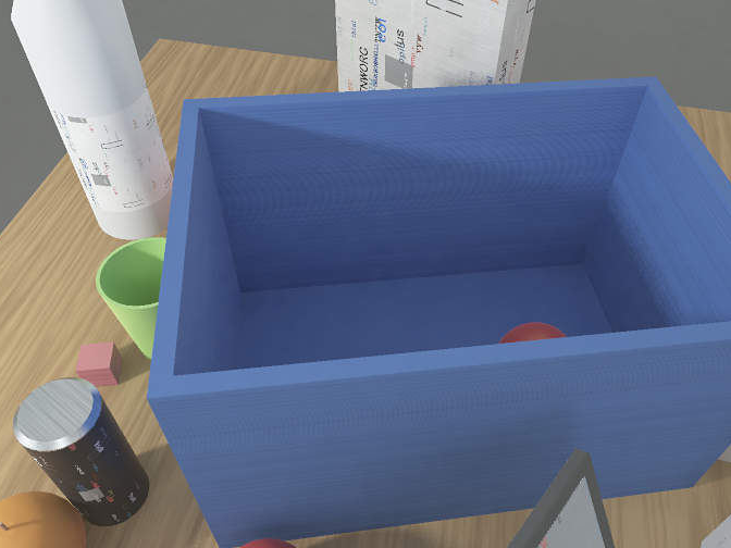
How far does pixel (592, 69) lie from the point of view of this shot? Tell me briefly.
=> About 2.154 metres.
How far does the can @ (82, 450) lie from the point of view of this shot? Tell me briefly.
=> About 0.431 metres.
How far does the cube @ (99, 364) lie from the point of view of this shot? Tell me briefly.
=> About 0.581 metres.
How far does pixel (220, 227) lie from the point of view of this shot? Tell me briefly.
=> About 0.562 metres.
How far does pixel (540, 47) lie from the point of view of this shot? Tell me briefly.
=> About 2.241 metres.
How far does pixel (126, 182) lie from the point of view of this shot? Tell me briefly.
=> About 0.661 metres.
